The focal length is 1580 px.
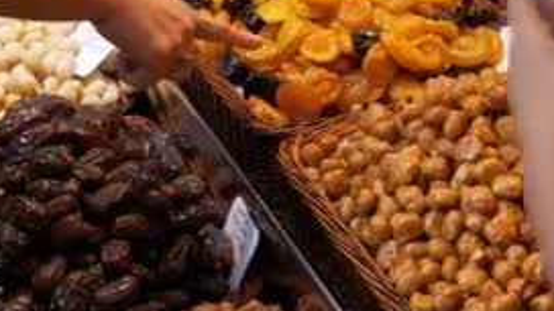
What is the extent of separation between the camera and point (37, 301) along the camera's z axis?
2.63 metres

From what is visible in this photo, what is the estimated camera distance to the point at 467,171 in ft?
8.42

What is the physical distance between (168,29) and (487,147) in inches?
24.4

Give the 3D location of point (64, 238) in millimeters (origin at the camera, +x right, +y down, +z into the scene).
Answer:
(-353, 139, 2650)

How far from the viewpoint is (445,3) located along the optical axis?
314 cm

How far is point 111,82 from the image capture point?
3207 millimetres

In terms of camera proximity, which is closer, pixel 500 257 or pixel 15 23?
pixel 500 257

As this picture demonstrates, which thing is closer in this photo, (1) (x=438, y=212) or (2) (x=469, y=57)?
(1) (x=438, y=212)

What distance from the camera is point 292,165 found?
270 centimetres

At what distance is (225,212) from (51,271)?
341mm

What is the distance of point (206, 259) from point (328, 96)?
17.1 inches

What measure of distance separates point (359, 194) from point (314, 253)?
0.57 feet

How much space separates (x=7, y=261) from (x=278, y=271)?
1.52 ft

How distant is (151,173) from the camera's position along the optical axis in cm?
278

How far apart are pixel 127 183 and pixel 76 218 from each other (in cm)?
11

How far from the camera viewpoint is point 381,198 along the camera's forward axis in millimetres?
2567

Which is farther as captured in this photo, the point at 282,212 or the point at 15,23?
the point at 15,23

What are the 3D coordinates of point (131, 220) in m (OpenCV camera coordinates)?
(-0.24, 0.11, 2.67)

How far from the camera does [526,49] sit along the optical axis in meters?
1.32

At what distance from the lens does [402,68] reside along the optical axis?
2.99m

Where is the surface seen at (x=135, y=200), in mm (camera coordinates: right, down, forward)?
(-241, 76, 2712)
